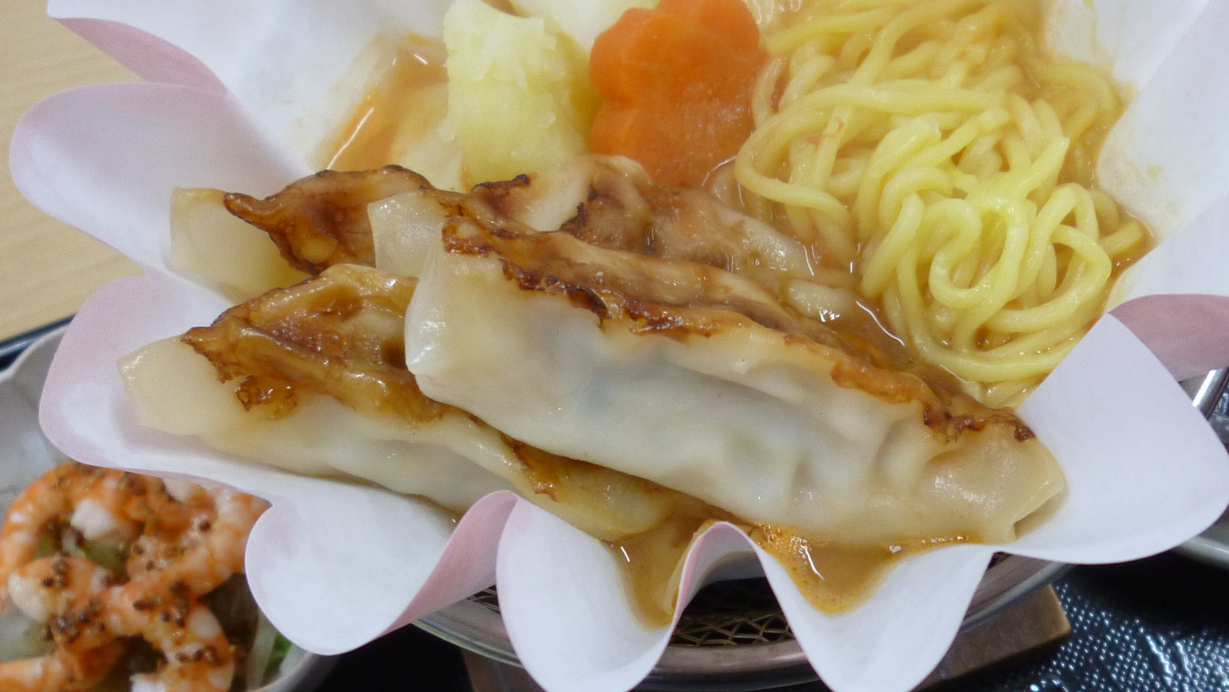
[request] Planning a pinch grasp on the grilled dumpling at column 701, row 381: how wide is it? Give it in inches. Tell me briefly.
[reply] Roughly 1.3 inches.
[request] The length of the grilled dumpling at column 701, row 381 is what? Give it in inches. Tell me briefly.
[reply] Somewhere around 4.1 inches.
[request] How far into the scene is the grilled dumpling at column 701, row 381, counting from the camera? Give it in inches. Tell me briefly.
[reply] Roughly 7.7 inches.
